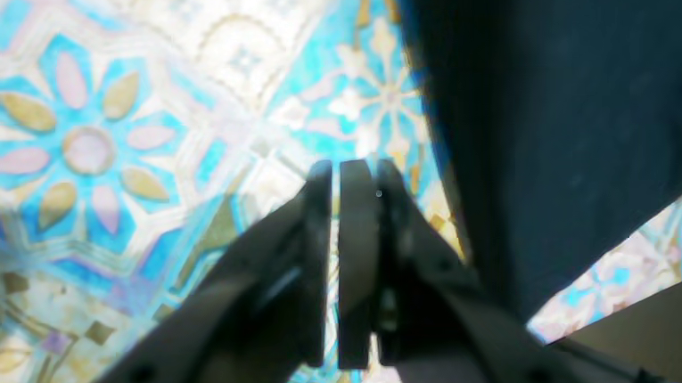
- Now determine: the spot at pixel (665, 340) or the spot at pixel (624, 89), which is farther from the camera?
- the spot at pixel (665, 340)
- Can you tell how far the spot at pixel (90, 100) is from the camera?
- 0.171m
- Estimate depth: the spot at pixel (266, 199).
- 0.199m
